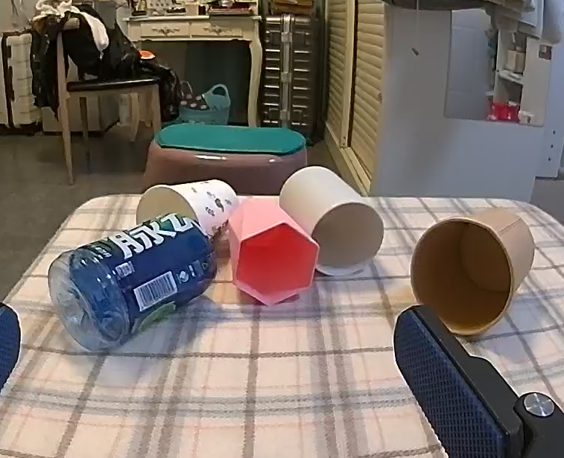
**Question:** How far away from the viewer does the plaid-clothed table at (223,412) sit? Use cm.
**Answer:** 25.5 cm

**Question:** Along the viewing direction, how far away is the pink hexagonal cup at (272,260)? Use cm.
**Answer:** 34.5 cm

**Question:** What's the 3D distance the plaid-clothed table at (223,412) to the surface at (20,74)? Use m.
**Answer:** 2.766 m

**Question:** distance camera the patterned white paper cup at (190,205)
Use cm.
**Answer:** 37.2 cm

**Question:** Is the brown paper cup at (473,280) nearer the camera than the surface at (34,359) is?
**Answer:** No

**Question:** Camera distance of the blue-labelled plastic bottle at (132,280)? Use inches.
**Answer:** 11.0 in

